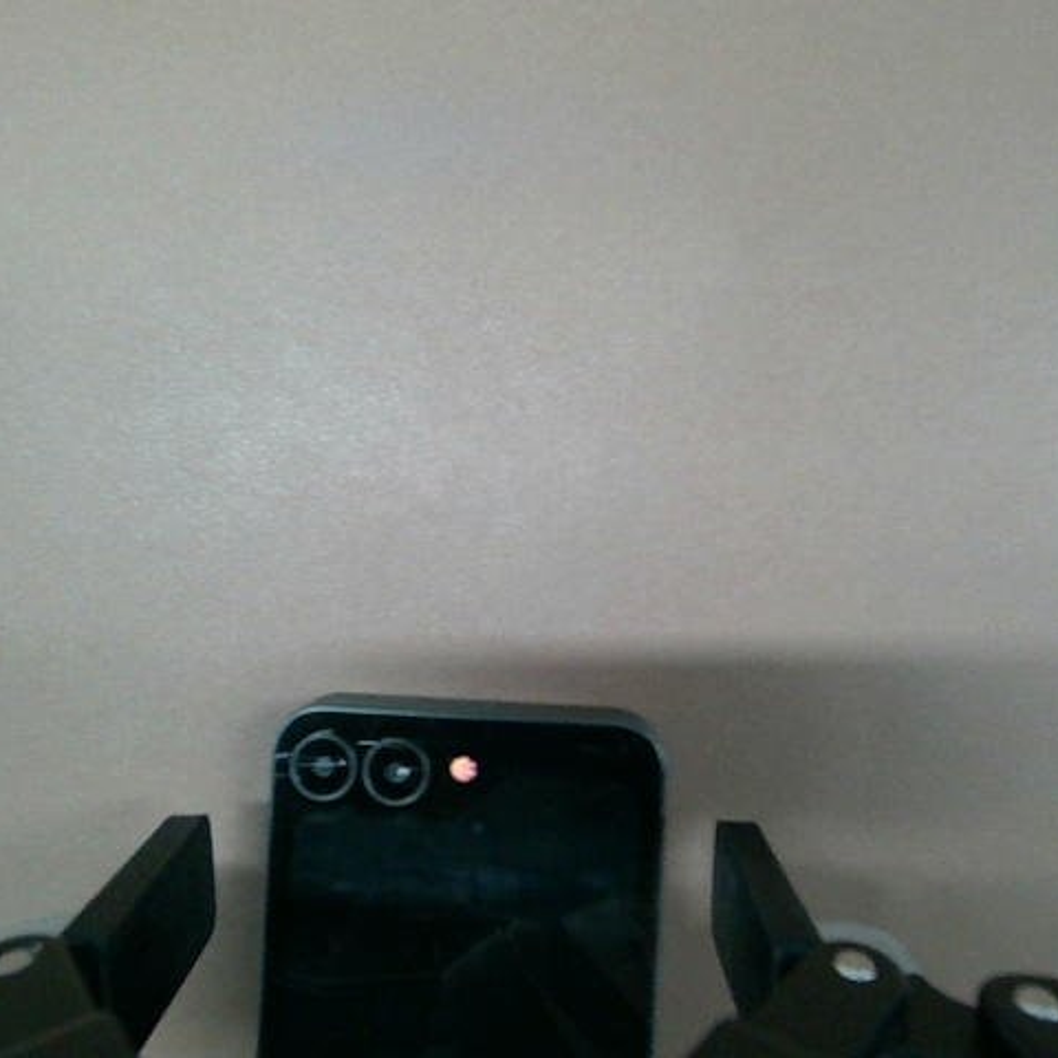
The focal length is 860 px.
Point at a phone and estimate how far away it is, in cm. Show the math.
Location: (466, 847)
Edges: (267, 874), (657, 893)
Span in pixels = sqrt((657 - 267)^2 + (893 - 874)^2) = 390 px
Actual span: about 6.9 cm
Depth = focal length * actual span / span in pixels = 860 * 6.9 / 390 = 15.2 cm
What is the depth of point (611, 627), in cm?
16.7
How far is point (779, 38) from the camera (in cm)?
17.1
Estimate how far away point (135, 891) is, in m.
0.12
